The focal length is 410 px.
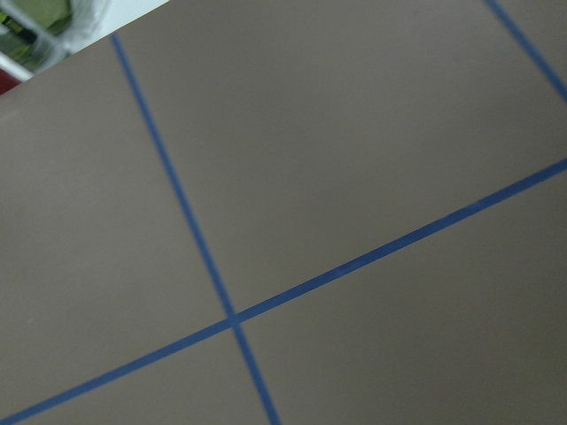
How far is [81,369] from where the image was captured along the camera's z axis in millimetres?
440

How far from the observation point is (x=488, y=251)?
0.385 meters

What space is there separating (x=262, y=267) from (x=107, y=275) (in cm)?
17.8

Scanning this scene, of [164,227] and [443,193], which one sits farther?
[164,227]

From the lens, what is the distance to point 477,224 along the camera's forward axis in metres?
0.393

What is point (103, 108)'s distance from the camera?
1.666ft

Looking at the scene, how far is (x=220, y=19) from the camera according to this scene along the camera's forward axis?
50.4 cm

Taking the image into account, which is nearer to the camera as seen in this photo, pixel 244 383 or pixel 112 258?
pixel 244 383

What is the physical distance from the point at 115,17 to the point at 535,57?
0.598m

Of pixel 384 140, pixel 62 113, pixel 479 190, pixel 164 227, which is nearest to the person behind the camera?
pixel 479 190

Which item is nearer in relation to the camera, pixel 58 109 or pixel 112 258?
pixel 112 258

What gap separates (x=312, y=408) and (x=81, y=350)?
0.256 meters

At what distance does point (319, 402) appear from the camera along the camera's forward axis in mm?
385

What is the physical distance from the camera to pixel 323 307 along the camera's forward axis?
0.403 meters

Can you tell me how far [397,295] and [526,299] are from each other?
11.3cm

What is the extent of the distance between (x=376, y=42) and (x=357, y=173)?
0.152m

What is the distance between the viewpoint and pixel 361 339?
38.9 centimetres

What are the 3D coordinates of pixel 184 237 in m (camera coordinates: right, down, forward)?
(-0.108, 0.025, 0.450)

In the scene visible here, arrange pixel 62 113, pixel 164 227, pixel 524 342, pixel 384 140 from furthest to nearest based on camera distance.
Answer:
pixel 62 113 → pixel 164 227 → pixel 384 140 → pixel 524 342

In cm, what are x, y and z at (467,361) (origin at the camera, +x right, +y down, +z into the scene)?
(16.5, 13.2, 36.9)

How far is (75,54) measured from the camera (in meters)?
0.535

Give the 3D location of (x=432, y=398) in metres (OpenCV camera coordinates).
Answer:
(0.133, 0.165, 0.368)

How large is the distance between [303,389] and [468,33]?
403mm
